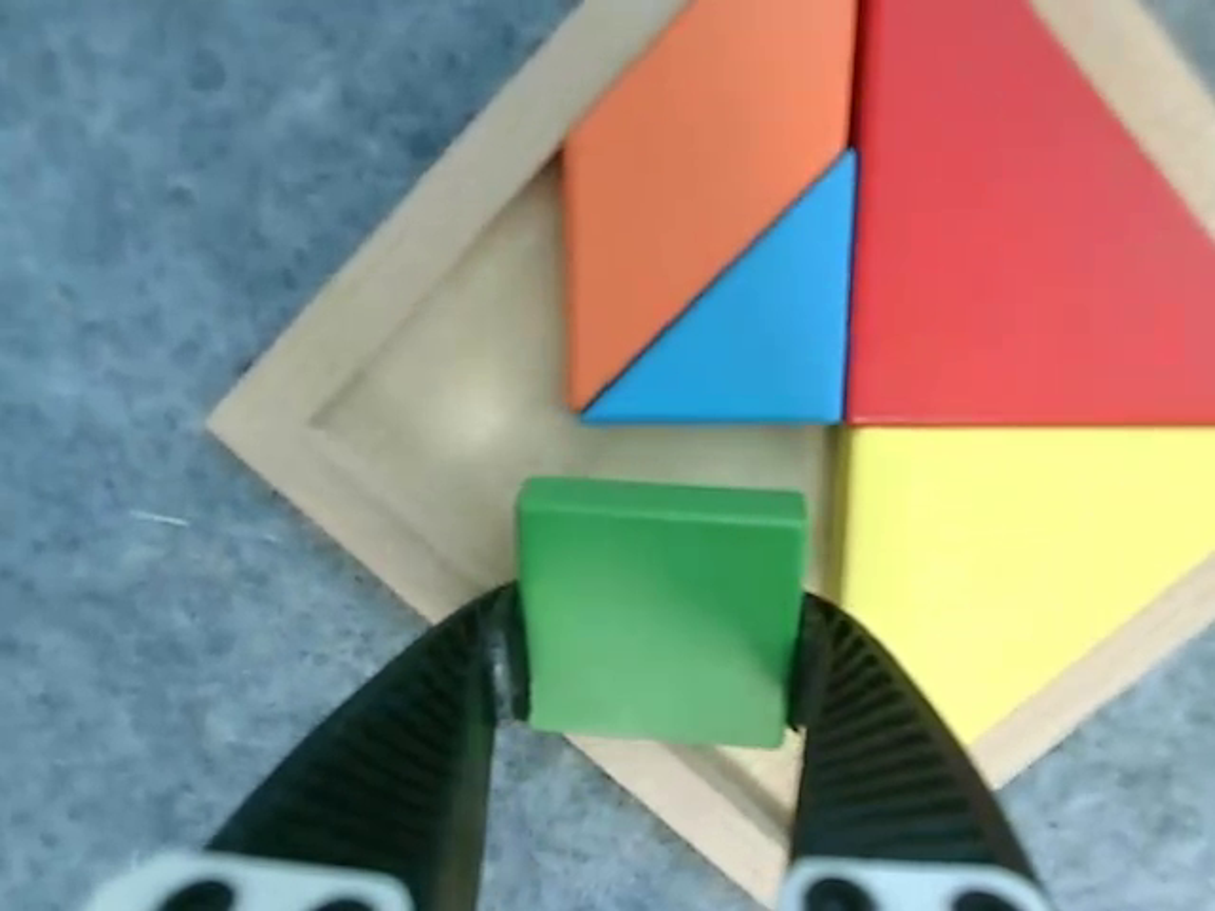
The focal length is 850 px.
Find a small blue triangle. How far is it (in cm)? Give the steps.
Location: (752, 355)
Opposite edges: (714, 281), (842, 409)
Size in pixels = sqrt((842 - 714)^2 + (409 - 281)^2) = 181 px
Actual size ≈ 2.4 cm
Distance = focal length * actual size / size in pixels = 850 * 2.4 / 181 = 11.3 cm
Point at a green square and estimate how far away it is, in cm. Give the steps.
Location: (659, 587)
Opposite edges: (522, 604), (798, 621)
Size in pixels = sqrt((798 - 522)^2 + (621 - 604)^2) = 277 px
Actual size ≈ 3.6 cm
Distance = focal length * actual size / size in pixels = 850 * 3.6 / 277 = 11.0 cm
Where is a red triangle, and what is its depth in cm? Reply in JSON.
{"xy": [1035, 276], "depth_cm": 10.9}
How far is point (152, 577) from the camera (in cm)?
12.9
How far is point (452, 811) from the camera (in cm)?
8.3
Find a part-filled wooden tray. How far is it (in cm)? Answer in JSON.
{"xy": [403, 409], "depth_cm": 12.0}
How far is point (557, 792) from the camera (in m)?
0.141
